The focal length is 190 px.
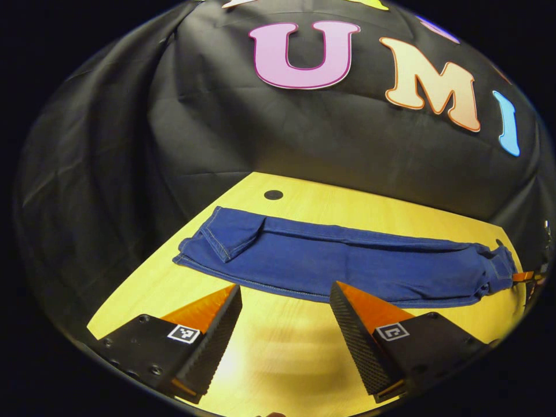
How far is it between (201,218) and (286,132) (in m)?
0.370

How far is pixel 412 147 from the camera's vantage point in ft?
1.254

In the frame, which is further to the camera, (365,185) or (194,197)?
(194,197)

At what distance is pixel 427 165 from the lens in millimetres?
388

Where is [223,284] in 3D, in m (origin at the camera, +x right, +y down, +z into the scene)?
(-0.098, 0.152, 0.293)

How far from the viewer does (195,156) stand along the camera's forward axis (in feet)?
2.137

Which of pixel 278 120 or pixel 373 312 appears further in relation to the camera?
pixel 278 120

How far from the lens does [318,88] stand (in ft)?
1.272

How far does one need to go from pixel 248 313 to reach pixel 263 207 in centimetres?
30.0

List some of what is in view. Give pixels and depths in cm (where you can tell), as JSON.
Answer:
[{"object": "jeans", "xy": [343, 264], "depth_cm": 33.0}, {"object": "small black round cap", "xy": [273, 194], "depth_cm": 52.9}, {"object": "waist", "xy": [497, 264]}, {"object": "wooden table", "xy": [286, 353]}, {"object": "cuffs", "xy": [216, 240], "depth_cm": 38.3}]

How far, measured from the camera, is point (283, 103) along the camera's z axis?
1.480 feet

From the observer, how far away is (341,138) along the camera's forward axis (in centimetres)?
45.8

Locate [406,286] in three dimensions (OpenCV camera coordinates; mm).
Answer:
(241, 167, 259)

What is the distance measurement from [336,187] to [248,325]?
49.2 centimetres

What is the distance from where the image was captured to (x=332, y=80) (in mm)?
358

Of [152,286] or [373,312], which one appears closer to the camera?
[373,312]

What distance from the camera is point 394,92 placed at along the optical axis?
0.310m

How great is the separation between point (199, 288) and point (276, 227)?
0.734ft
